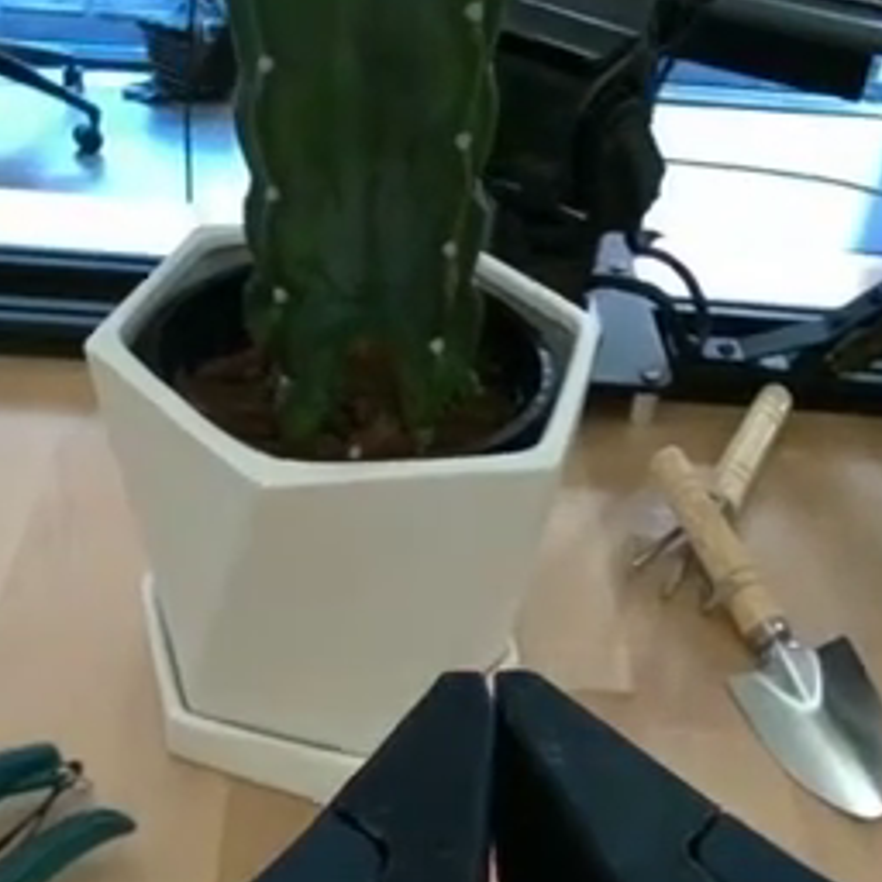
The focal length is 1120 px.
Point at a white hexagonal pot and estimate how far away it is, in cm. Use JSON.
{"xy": [342, 566], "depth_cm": 28.4}
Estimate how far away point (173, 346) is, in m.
0.32
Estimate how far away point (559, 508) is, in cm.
48.1
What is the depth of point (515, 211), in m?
0.49
